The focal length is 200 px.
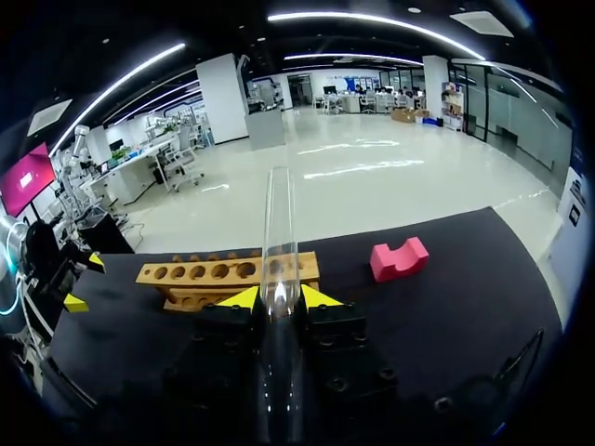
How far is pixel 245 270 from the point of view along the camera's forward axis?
207 mm

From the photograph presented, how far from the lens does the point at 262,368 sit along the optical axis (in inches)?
3.10

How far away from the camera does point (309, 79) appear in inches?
204.89

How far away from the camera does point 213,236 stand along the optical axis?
168.6cm

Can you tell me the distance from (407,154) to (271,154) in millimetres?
2318

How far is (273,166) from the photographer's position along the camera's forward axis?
280.4cm

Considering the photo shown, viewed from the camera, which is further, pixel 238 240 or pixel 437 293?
pixel 238 240

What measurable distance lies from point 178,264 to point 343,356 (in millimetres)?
226

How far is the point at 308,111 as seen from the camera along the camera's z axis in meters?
5.584

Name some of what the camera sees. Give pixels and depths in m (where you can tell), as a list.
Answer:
- clear glass test tube (280, 233)
- wooden rack (218, 271): 0.209 m
- pink notched block (399, 258): 0.245 m

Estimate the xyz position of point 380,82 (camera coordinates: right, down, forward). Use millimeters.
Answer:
(3322, -4681, 5071)

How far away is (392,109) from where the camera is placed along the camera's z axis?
470.2 cm

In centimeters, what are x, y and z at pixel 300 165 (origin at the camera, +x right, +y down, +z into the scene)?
(21.5, -70.7, 269.4)

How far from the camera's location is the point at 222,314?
82 millimetres

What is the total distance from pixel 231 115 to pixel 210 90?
885 millimetres

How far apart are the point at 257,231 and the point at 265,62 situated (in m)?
5.549

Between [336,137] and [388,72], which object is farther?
[388,72]

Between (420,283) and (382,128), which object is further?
(382,128)
